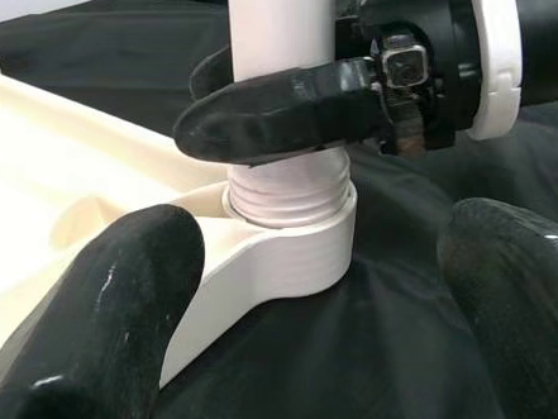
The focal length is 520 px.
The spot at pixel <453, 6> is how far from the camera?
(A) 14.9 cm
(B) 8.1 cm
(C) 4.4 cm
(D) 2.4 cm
A
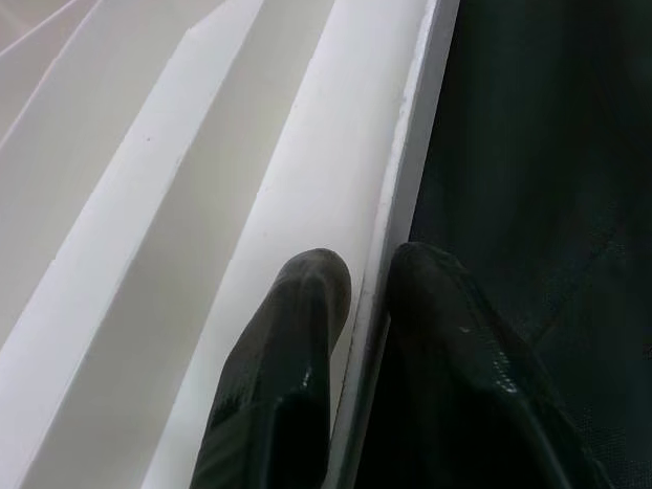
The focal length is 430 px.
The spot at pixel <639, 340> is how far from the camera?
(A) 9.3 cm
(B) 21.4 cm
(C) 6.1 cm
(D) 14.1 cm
A
